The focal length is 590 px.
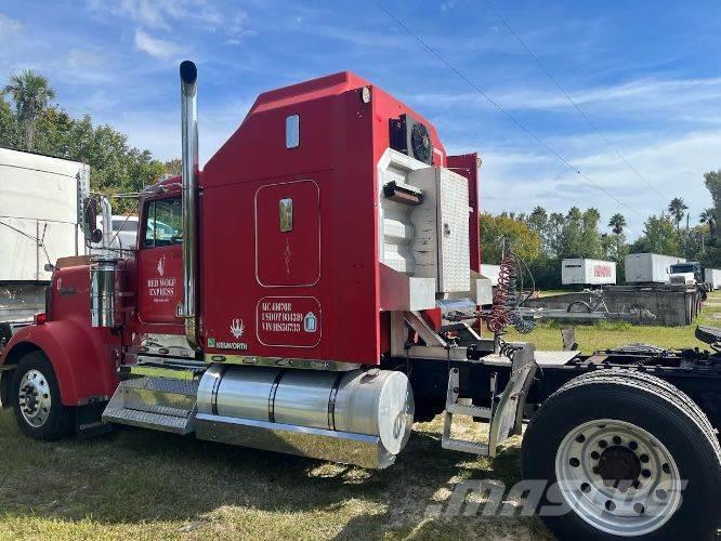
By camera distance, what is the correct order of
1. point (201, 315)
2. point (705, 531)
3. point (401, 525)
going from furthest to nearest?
point (201, 315), point (401, 525), point (705, 531)

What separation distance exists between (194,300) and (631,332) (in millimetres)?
14036

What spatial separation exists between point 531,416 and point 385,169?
2.36 m

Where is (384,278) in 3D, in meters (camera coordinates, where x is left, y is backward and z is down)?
(-0.19, -4.68, 0.06)

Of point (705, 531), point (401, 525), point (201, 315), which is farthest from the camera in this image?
point (201, 315)

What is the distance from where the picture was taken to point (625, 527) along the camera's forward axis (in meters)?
3.71

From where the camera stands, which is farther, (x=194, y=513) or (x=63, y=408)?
(x=63, y=408)

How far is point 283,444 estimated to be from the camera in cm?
478

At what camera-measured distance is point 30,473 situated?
539 cm

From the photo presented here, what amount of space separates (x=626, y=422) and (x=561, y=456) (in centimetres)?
50

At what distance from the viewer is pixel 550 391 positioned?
4.66m

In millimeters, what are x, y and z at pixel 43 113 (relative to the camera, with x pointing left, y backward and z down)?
(21057, -39156, -10474)

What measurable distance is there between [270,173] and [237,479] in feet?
8.77

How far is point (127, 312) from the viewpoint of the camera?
643 centimetres

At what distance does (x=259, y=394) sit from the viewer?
16.4ft

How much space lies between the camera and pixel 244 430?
4977mm

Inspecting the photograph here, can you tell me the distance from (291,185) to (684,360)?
339cm

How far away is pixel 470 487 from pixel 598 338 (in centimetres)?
1117

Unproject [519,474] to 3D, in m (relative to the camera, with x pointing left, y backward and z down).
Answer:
(-1.41, -5.23, 1.81)

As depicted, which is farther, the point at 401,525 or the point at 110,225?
the point at 110,225

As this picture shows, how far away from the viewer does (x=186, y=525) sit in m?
4.25

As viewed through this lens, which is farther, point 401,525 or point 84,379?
point 84,379

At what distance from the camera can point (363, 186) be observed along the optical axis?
460 centimetres
